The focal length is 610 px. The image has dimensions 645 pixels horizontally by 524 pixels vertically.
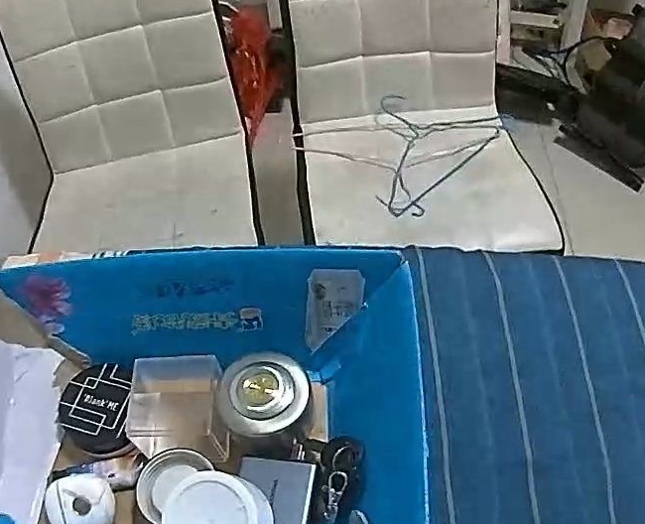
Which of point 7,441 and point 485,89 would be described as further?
point 485,89

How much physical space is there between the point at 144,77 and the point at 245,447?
0.822m

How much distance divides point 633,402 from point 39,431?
48.9cm

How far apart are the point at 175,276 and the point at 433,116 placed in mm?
838

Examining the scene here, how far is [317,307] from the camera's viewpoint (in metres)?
0.429

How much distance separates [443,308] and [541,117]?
1.470 metres

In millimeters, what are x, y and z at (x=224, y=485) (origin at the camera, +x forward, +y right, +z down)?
(362, -62, 140)

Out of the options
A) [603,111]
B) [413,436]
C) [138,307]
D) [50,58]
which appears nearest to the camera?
[413,436]

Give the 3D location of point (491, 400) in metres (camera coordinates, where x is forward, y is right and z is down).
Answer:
(0.473, 0.138, 0.108)

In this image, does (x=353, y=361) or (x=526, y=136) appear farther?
(x=526, y=136)

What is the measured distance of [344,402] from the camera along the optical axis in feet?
1.451

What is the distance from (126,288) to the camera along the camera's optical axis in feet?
1.369

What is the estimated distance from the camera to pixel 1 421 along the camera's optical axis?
39.5 cm

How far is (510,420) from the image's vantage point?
1.517 feet

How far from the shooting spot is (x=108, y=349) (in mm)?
450

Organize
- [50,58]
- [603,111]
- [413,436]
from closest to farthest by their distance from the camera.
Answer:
[413,436] < [50,58] < [603,111]

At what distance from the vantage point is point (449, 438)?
45.6 cm

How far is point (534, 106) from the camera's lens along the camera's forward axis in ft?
5.965

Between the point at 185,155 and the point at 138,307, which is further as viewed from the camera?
the point at 185,155

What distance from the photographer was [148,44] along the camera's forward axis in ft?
3.246

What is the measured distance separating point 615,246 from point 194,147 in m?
1.054

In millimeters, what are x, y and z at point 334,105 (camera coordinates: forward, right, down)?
(1111, 25, -292)

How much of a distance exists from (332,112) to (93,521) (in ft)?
2.913
